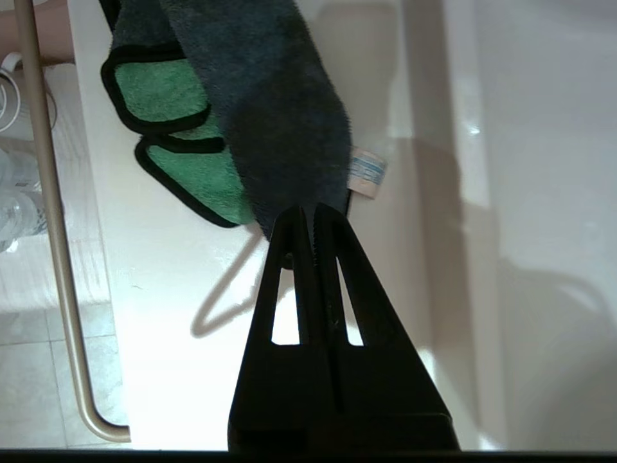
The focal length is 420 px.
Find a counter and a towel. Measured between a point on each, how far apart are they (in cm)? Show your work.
Counter: at (169, 289), depth ≈ 29.2 cm
Towel: at (272, 97), depth ≈ 23.8 cm
Difference across the image ≈ 13.8 cm
Depth difference = 29.2 - 23.8 = 5.4 cm
Total distance = √(difference across the image² + depth difference²) = √(13.8² + 5.4²) = 14.8 cm
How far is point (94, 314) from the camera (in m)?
1.06
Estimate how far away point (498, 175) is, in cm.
30.2
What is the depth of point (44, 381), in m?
1.10
